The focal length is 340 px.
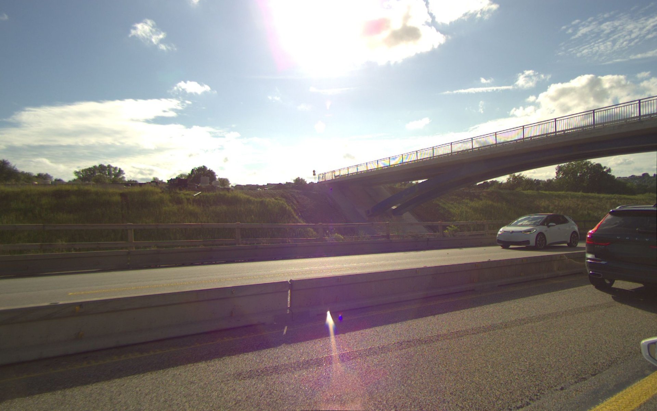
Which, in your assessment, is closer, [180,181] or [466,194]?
[180,181]

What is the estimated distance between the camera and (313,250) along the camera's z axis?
1264 cm

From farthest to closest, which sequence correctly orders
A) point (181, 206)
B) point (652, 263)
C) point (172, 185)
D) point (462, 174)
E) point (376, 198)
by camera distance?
point (376, 198) > point (172, 185) > point (181, 206) > point (462, 174) > point (652, 263)

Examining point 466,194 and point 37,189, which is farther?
point 466,194

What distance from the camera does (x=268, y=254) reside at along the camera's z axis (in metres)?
11.7

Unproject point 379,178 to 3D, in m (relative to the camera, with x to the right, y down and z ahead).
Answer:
(7.45, -4.28, 51.84)

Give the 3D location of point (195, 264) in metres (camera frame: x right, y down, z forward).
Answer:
(-3.92, 1.58, 9.76)

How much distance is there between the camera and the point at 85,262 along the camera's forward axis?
9.15 meters

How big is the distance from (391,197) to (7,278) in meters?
42.0

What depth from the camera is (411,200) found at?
50484 millimetres

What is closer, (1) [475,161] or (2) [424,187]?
(1) [475,161]

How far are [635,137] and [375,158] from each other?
87.3ft

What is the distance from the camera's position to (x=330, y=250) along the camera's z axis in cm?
1307

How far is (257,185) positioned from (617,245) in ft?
204

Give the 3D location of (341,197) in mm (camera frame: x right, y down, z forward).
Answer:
(1718, -1669, 55758)

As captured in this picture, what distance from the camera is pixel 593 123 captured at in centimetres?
2339

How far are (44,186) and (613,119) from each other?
186 feet

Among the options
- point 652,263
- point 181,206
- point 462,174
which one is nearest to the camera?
point 652,263

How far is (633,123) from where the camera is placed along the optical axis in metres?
21.4

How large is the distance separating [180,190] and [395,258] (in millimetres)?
41442

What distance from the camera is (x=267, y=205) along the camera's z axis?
46.8 metres

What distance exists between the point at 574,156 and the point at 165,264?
116ft

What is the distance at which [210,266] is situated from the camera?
30.1 feet
